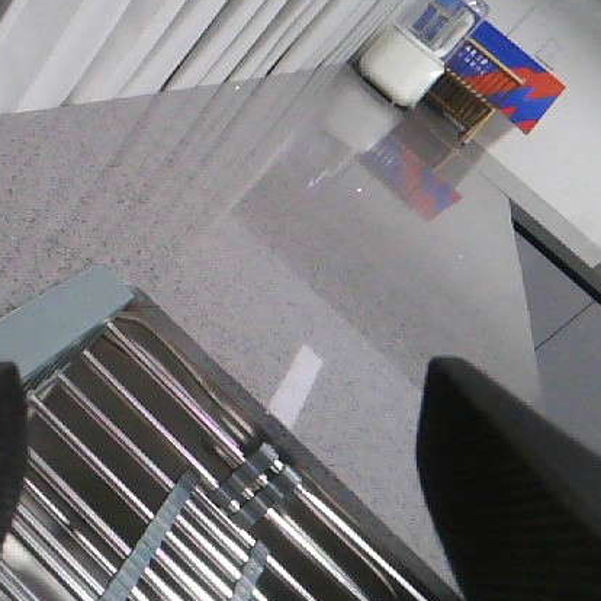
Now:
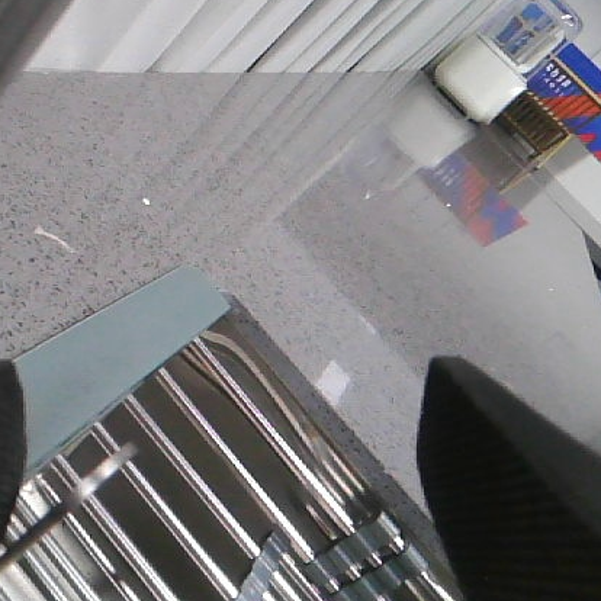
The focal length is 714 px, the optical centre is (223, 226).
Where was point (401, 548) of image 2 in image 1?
[280, 468]
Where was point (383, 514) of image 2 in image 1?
[265, 444]
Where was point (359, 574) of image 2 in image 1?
[252, 493]
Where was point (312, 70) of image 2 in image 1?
[227, 80]
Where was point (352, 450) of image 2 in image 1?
[240, 398]
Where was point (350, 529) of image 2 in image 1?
[242, 459]
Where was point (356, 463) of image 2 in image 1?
[244, 409]
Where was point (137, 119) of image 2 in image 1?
[53, 149]
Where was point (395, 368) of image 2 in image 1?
[286, 333]
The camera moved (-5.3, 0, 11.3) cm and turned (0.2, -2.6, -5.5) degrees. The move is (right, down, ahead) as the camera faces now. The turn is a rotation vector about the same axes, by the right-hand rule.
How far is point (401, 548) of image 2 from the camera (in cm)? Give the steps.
Match in image 1: (280, 468)
Lens distortion: small
With the camera's turn undone = (280, 468) rotated by (-0.2, 2.6, 5.5) degrees = (289, 478)
Disparity in x = 289 - 401 = -112 px
Pixels from centre = 289 - 223 = 66 px
Depth = (focal length * move right - pixels from centre * move ahead) / disparity = (714 * (-5.3) - 66 * 11.3) / (-112) = (-3784.2 - 745.8) / (-112) = -4530 / (-112) = 40.4 cm
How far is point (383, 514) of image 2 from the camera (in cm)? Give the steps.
Match in image 1: (265, 444)
Lens distortion: small
With the camera's turn undone = (265, 444) rotated by (-0.2, 2.6, 5.5) degrees = (276, 452)
Disparity in x = 276 - 383 = -107 px
Pixels from centre = 276 - 223 = 53 px
Depth = (focal length * move right - pixels from centre * move ahead) / disparity = (714 * (-5.3) - 53 * 11.3) / (-107) = (-3784.2 - 598.9) / (-107) = -4383.1 / (-107) = 41.0 cm
